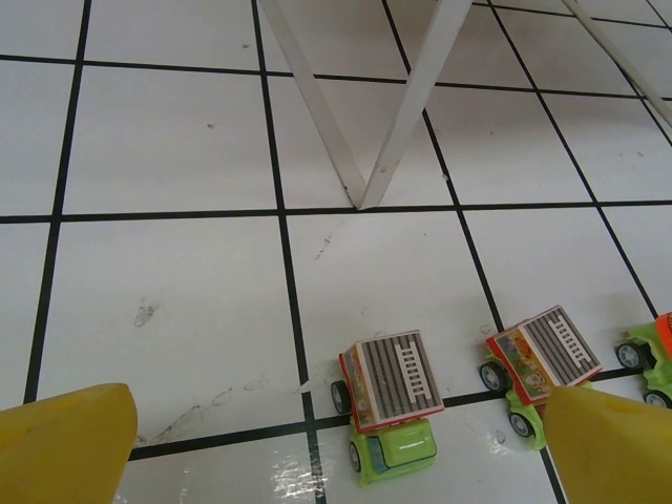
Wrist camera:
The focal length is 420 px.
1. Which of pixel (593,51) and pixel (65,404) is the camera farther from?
Pixel (593,51)
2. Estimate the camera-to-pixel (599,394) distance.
84 mm
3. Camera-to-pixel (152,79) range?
230 mm
